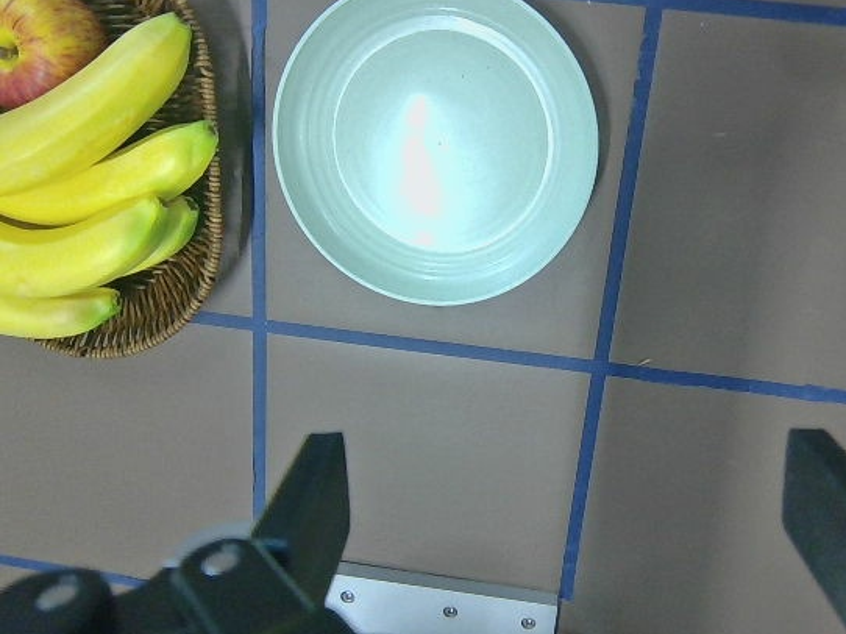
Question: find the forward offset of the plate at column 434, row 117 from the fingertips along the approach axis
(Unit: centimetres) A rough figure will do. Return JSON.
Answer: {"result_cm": 31}

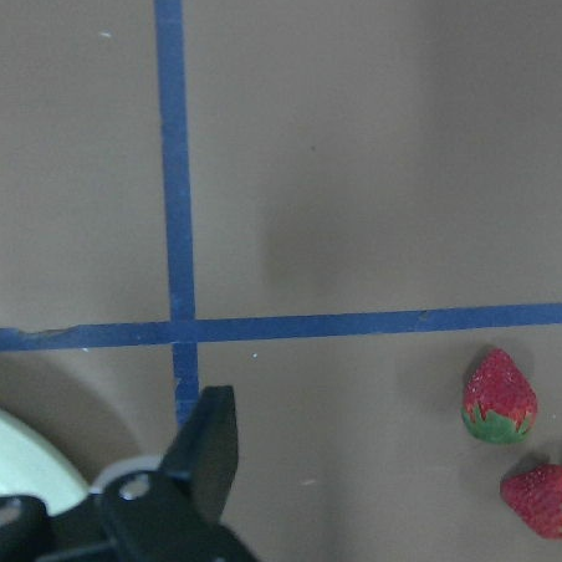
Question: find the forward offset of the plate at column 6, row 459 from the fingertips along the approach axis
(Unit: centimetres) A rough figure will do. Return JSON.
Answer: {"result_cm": 5}

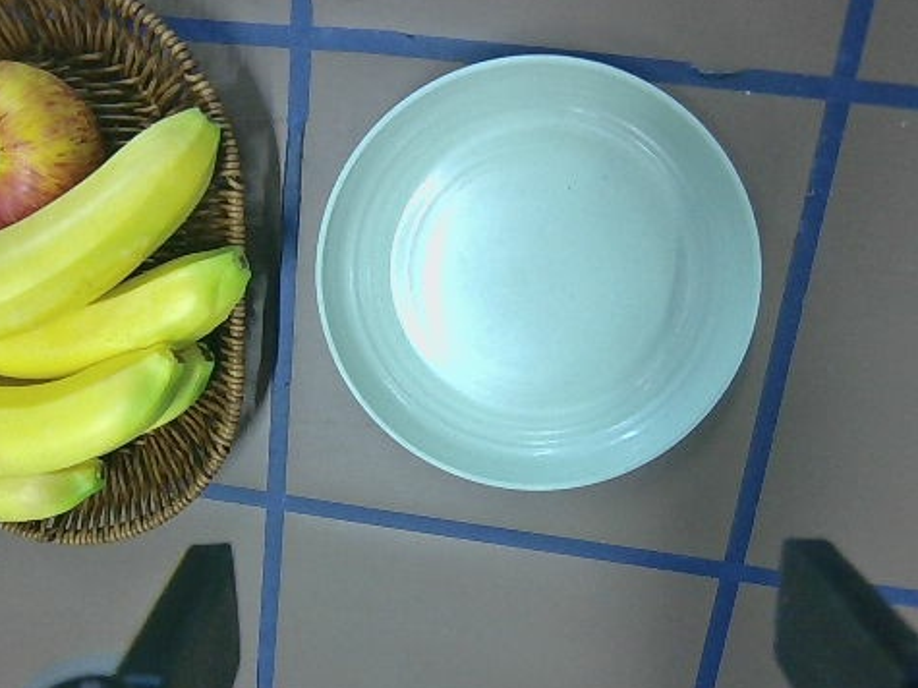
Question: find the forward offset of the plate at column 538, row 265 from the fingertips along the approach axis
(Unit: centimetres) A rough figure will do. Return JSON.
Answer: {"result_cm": 27}

